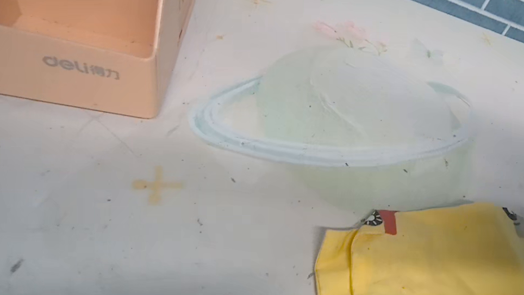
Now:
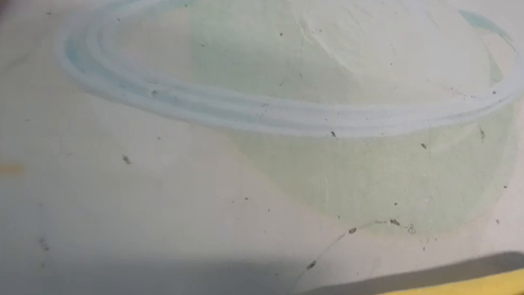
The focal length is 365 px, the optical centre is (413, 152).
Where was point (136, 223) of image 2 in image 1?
[242, 213]
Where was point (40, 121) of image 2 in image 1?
[188, 160]
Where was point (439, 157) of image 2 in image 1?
[416, 178]
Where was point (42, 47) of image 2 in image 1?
[183, 121]
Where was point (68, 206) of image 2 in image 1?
[208, 204]
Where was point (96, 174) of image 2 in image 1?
[219, 188]
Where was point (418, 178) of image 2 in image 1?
[402, 190]
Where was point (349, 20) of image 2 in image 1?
[352, 94]
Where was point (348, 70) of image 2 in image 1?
[353, 126]
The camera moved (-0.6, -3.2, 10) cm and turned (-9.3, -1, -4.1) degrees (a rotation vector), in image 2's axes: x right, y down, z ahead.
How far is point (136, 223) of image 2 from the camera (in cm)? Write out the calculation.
Same point in image 1: (242, 213)
Lens distortion: small, but non-square pixels can throw off triangulation
Depth ≈ 12.3 cm
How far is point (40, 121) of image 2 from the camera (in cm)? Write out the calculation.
Same point in image 1: (188, 160)
Lens distortion: small
Corrected for the turn = (188, 160) rotated by (9.3, 1, 4.1) degrees = (196, 85)
Shift in x = 196 - 40 = 156 px
Pixels from centre = 196 - 413 = -217 px
Depth = (focal length · move right - pixels from centre · move ahead) / shift = (365 · (-0.6) - (-217) · 10) / 156 = (-219 - (-2170)) / 156 = 1951 / 156 = 12.5 cm
